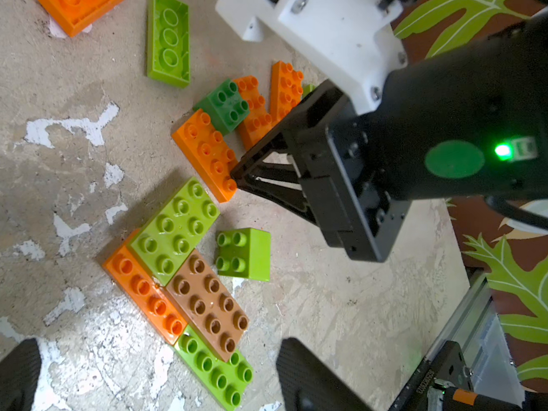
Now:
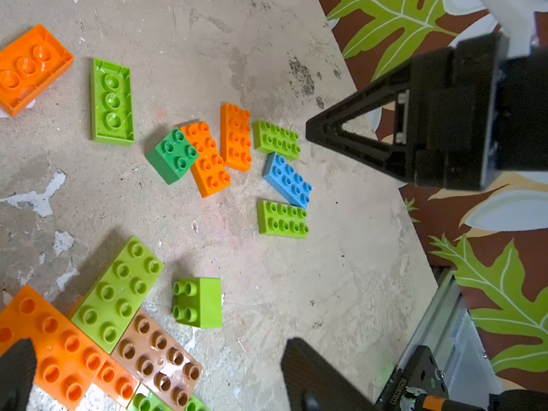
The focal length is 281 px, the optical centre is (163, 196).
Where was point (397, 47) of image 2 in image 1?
[455, 30]
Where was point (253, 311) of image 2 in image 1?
[291, 278]
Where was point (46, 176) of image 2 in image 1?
[100, 106]
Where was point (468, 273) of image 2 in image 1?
[502, 277]
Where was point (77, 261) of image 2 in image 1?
[126, 196]
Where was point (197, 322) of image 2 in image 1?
[245, 273]
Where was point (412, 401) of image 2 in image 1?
[440, 392]
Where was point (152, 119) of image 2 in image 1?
[205, 66]
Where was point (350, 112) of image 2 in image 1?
moved
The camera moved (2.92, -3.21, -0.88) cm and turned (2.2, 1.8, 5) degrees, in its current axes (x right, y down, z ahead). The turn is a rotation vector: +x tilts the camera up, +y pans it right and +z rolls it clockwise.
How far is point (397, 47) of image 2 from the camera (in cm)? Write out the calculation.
Same point in image 1: (455, 30)
Lens distortion: small, but non-square pixels can throw off triangulation
Estimated depth ≈ 48.3 cm
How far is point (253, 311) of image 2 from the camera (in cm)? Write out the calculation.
Same point in image 1: (291, 278)
Lens distortion: small, but non-square pixels can throw off triangulation
Estimated depth ≈ 25.8 cm
